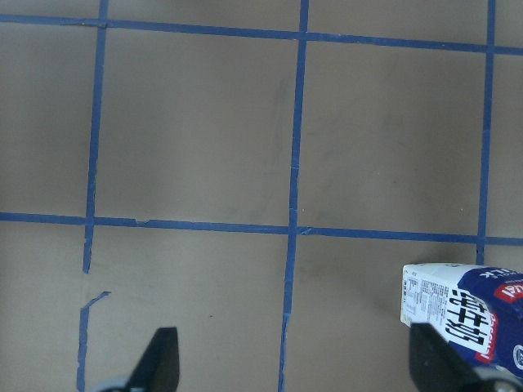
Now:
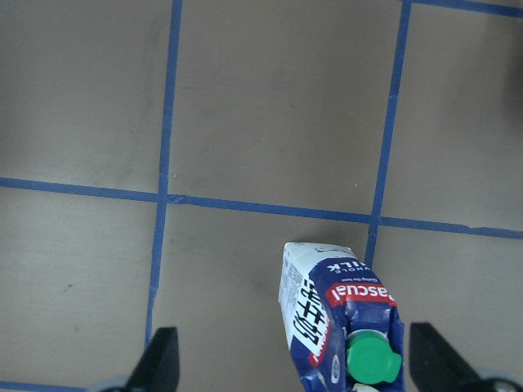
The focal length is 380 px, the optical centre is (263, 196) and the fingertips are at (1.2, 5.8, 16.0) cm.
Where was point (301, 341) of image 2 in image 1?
[462, 344]
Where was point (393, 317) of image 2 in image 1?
out of view
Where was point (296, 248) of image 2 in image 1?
[421, 268]
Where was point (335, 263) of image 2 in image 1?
[485, 271]
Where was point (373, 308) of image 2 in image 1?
out of view
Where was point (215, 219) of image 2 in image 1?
[339, 247]
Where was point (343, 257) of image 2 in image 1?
[487, 267]
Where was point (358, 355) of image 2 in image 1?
out of view
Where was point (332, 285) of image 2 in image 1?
[497, 287]
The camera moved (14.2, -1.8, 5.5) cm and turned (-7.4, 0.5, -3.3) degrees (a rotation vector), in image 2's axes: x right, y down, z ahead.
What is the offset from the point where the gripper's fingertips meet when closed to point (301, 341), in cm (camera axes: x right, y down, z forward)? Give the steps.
In image 1: (462, 344)
Lens distortion: small
With the camera's turn undone = (462, 344) rotated by (7.4, -0.5, 3.3) degrees = (443, 300)
Shift in x = 443 - 301 = 142 px
Pixels from centre = 443 - 263 = 180 px
Depth = (focal length · move right - pixels from centre · move ahead) / shift = (380 · 14.2 - 180 · 5.5) / 142 = (5396 - 990) / 142 = 4406 / 142 = 31.0 cm
Right of the camera = (x - centre x) · depth / focal length = (301 - 263) · 31.0 / 380 = 3.1 cm
Down from the camera = (y - centre y) · depth / focal length = (341 - 196) · 31.0 / 380 = 11.8 cm
Offset = (right, down, depth) - fingertips = (3.1, 11.8, 31.0) - (1.2, 5.8, 16.0) = (1.9, 6.0, 15.0) cm
Between the fingers? no
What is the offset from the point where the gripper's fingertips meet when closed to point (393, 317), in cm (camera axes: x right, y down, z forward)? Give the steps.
In image 1: out of view, so can't triangulate
Estimated depth ≈ 25.7 cm
Right of the camera = (x - centre x) · depth / focal length = (393 - 263) · 25.7 / 380 = 8.8 cm
Down from the camera = (y - centre y) · depth / focal length = (317 - 196) · 25.7 / 380 = 8.2 cm
Offset = (right, down, depth) - fingertips = (8.8, 8.2, 25.7) - (1.2, 5.8, 16.0) = (7.6, 2.4, 9.7) cm
Between the fingers? no
